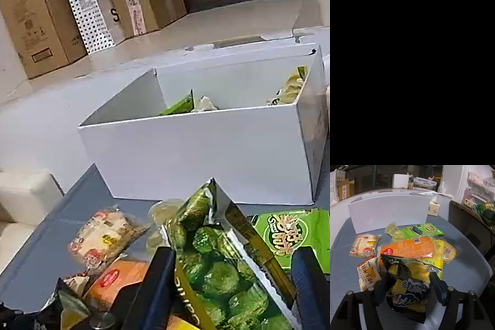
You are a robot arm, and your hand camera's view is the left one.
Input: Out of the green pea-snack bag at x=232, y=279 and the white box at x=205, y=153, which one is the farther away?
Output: The white box
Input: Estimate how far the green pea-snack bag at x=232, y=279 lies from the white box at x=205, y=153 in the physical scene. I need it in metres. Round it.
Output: 0.27 metres
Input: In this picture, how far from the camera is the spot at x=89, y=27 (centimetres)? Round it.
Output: 95 centimetres
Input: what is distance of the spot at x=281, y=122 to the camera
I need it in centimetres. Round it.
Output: 29 centimetres
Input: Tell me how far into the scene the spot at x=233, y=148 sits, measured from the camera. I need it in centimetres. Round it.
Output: 33 centimetres
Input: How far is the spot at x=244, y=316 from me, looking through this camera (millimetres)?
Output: 89 millimetres
